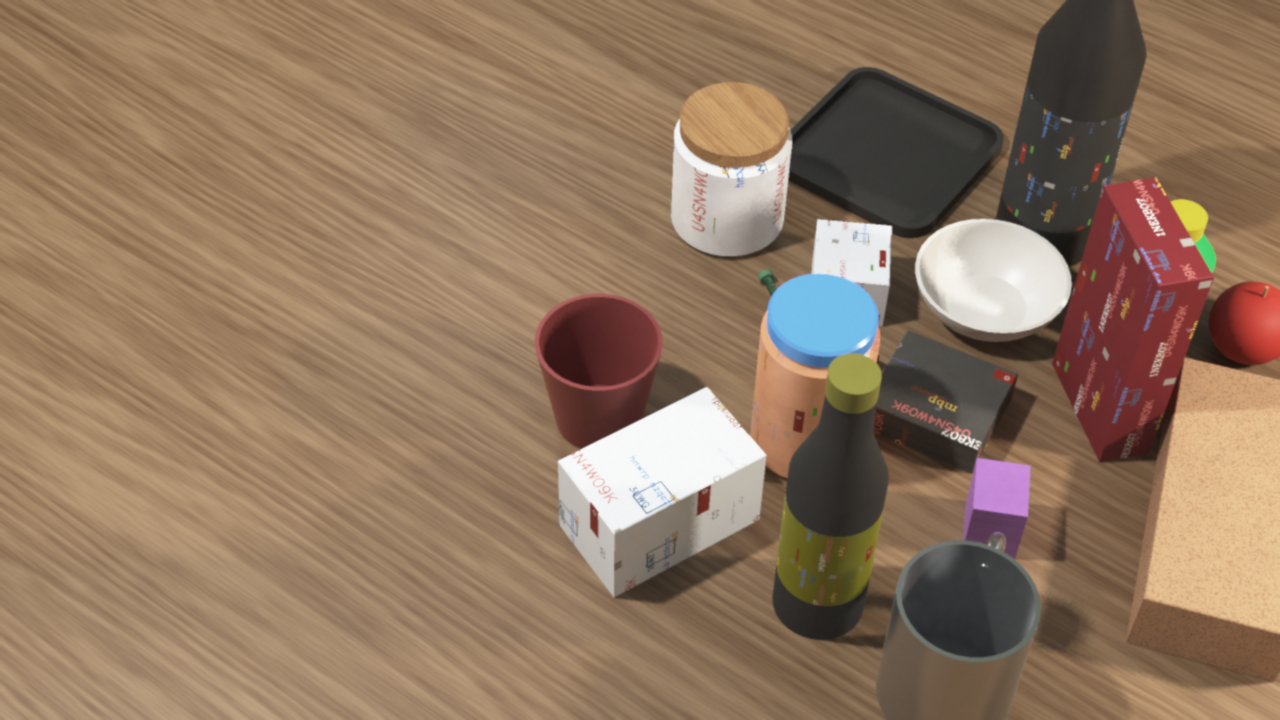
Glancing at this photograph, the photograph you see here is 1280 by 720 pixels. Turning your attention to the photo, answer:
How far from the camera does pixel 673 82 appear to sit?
5.057 feet

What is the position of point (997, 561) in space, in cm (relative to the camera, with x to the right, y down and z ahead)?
(21.5, 12.1, 111.8)

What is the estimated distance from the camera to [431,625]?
47.13 inches

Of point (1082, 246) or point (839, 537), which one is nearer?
point (839, 537)

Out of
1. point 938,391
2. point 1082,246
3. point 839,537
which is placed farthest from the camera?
point 1082,246

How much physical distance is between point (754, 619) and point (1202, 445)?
321mm

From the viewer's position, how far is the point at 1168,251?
1.171 metres

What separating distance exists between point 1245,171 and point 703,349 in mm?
478

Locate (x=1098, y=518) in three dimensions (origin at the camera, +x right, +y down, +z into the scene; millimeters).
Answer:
(311, 107, 1260)

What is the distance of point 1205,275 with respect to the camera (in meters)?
1.158

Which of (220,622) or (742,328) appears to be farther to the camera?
(742,328)

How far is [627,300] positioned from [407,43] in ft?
1.372

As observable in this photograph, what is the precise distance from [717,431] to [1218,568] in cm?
32.8

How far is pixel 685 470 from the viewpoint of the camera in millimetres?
1190

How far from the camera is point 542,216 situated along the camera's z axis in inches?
56.61

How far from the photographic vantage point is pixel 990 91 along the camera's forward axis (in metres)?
1.540

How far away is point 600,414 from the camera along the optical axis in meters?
1.246
